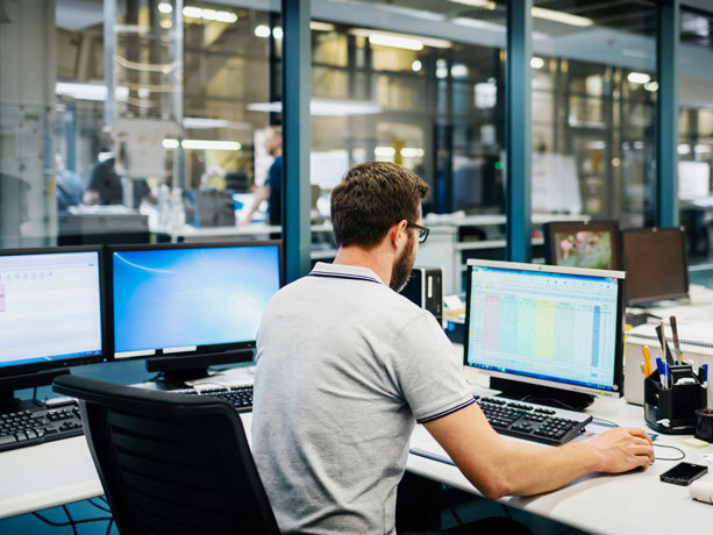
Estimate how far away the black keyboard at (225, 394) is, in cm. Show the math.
Edges: (174, 391), (252, 385)
Real span across the view ≈ 22.8 cm
Span in the image = √((252 − 174)² + (391 − 385)²) = 78 px
Focal length ≈ 780 px
Distance = focal length × real span / span in the image = 780 × 22.8 / 78 = 228.0 cm
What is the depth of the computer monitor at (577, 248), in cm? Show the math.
Edges: (544, 247), (620, 245)
Real span across the view ≈ 34.0 cm
Span in the image = √((620 − 544)² + (247 − 245)²) = 76 px
Distance = focal length × real span / span in the image = 780 × 34.0 / 76 = 348.9 cm
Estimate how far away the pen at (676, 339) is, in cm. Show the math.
Edges: (672, 315), (679, 362)
Real span across the view ≈ 12.4 cm
Span in the image = √((679 − 672)² + (362 − 315)²) = 48 px
Distance = focal length × real span / span in the image = 780 × 12.4 / 48 = 201.5 cm
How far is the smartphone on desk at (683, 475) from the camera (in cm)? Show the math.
Edges: (659, 479), (708, 467)
Real span across the view ≈ 10.7 cm
Span in the image = √((708 − 659)² + (479 − 467)²) = 50 px
Distance = focal length × real span / span in the image = 780 × 10.7 / 50 = 166.9 cm
